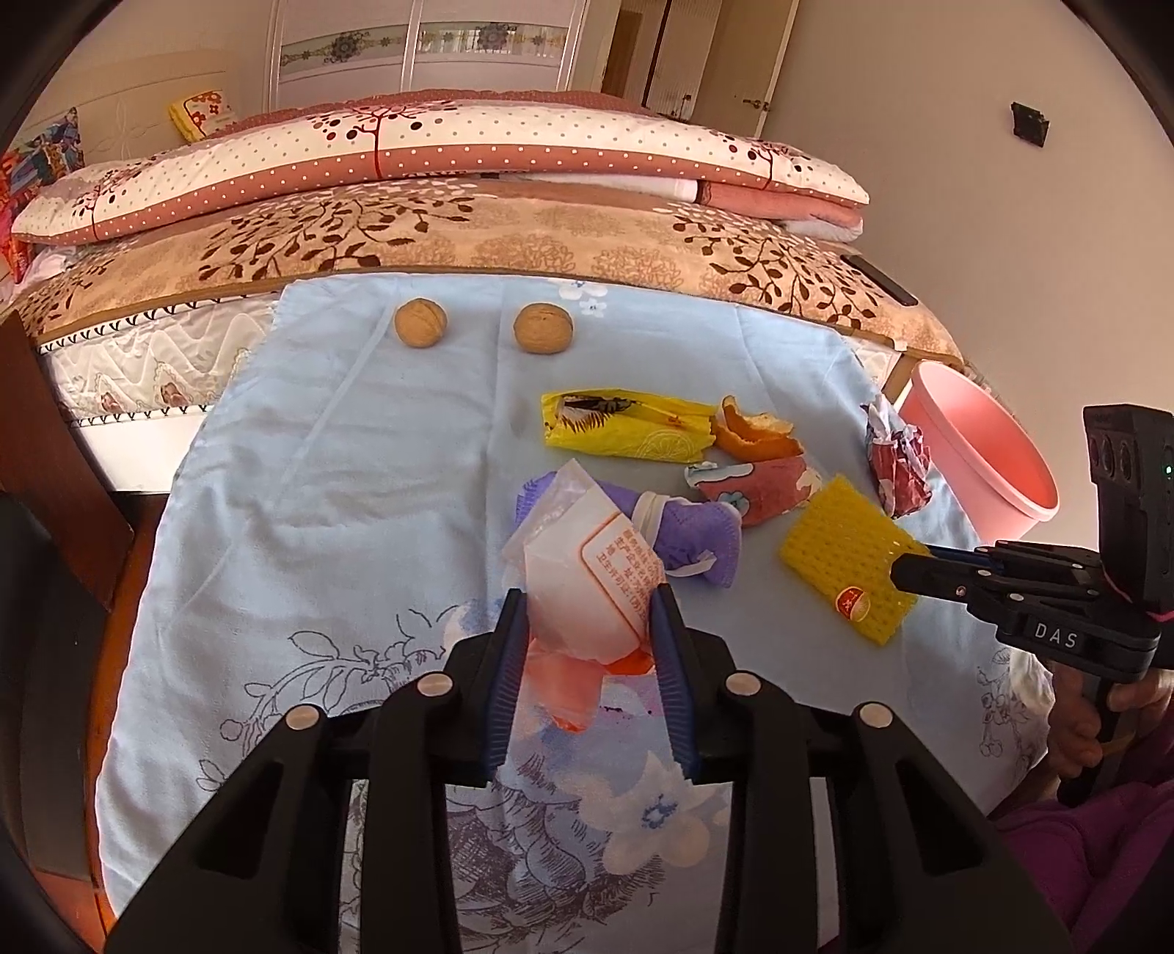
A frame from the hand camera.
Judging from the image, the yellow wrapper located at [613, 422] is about 9.2 centimetres long.
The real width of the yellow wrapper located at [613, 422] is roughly 3.5 centimetres.
